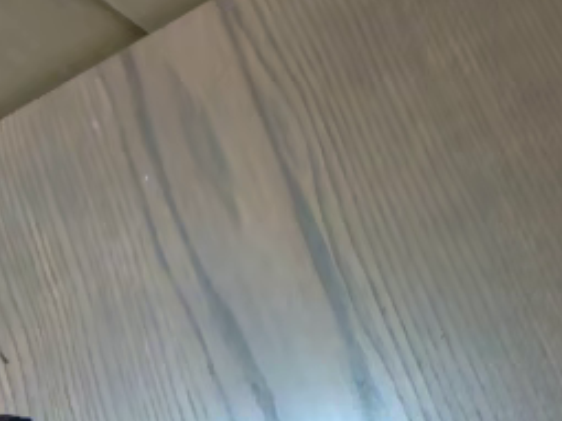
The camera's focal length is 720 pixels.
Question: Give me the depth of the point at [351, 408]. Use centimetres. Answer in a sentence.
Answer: In this image, the depth of the point at [351, 408] is roughly 35 centimetres.

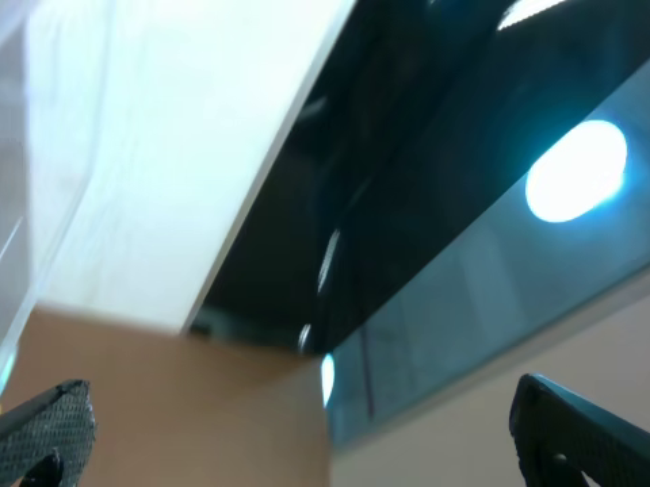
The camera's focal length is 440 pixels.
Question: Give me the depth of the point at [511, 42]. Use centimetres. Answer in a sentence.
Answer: In this image, the depth of the point at [511, 42] is roughly 66 centimetres.

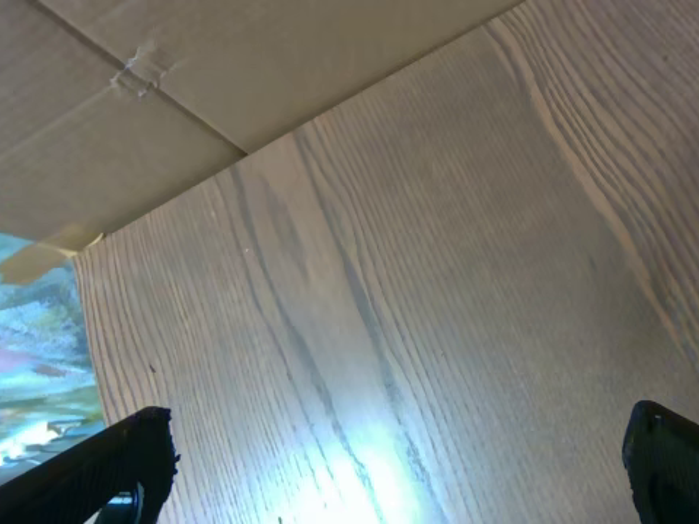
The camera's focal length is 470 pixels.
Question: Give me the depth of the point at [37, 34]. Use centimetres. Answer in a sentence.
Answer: In this image, the depth of the point at [37, 34] is roughly 28 centimetres.

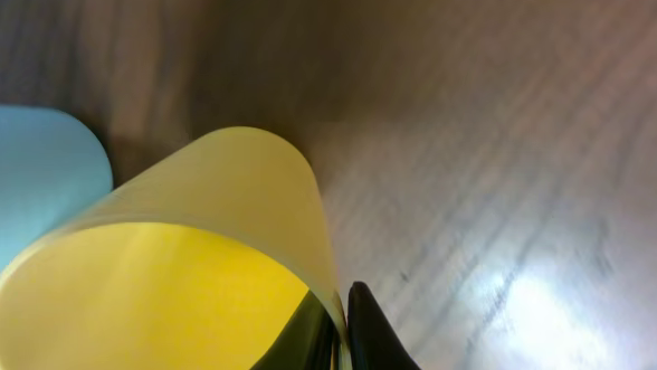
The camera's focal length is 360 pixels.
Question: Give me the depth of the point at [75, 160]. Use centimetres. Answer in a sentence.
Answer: In this image, the depth of the point at [75, 160] is roughly 15 centimetres.

